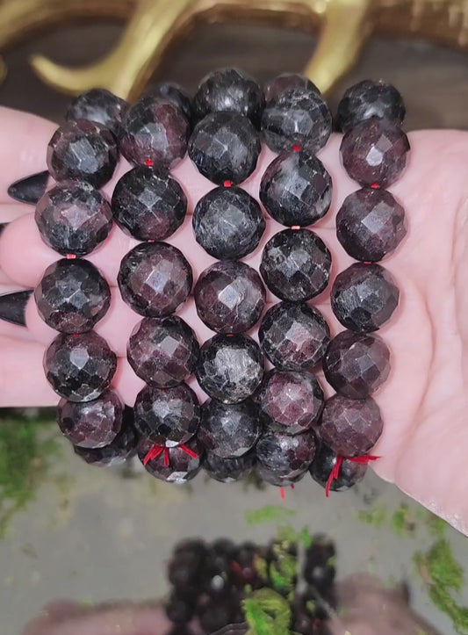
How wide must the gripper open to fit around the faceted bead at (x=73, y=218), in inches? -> approximately 0.6 inches
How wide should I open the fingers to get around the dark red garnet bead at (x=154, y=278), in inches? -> approximately 0.6 inches
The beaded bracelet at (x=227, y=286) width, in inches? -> approximately 3.1 inches
